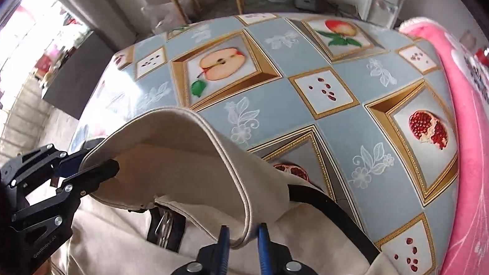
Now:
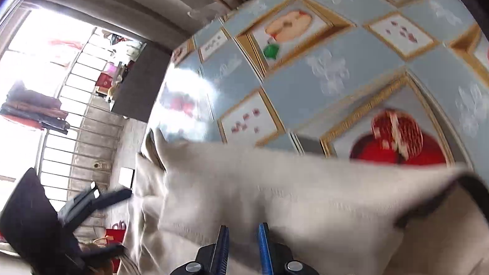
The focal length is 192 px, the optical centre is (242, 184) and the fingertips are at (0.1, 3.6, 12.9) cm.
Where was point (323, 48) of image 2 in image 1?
[244, 95]
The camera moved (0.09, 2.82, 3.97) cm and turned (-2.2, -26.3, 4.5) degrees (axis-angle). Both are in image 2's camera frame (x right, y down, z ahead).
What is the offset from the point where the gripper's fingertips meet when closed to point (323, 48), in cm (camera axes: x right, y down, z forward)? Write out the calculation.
Match in image 1: (244, 95)
Lens distortion: too large to triangulate
Depth ≈ 16.6 cm
Right of the camera ≈ 9.5 cm
Down from the camera ≈ -15.9 cm
From the fingertips = (right, down, depth) − fingertips = (9.5, -15.9, 16.6) − (0.1, 3.6, 12.9) = (9.4, -19.5, 3.7) cm
Between the fingers? no
